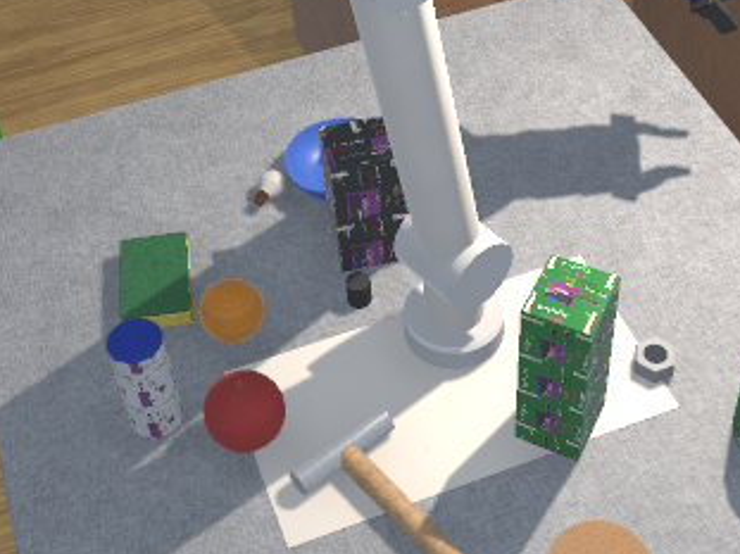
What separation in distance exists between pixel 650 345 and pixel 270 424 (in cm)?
39.4

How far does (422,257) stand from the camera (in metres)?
1.28

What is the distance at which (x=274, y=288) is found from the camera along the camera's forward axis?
144.8 cm

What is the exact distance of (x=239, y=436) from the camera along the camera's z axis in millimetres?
1267

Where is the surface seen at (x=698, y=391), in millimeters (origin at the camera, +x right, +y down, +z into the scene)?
(329, 114, 1332)

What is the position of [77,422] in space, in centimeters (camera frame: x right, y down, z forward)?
(-29.6, 14.6, 135.0)

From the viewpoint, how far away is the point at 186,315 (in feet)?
4.63

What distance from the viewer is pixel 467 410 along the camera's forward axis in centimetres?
133.2

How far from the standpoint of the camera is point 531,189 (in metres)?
1.52

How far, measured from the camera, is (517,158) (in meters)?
1.56

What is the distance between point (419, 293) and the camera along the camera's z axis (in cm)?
138.7

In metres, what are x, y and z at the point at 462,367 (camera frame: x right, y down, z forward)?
(0.095, 0.092, 1.358)

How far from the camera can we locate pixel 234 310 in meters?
1.36
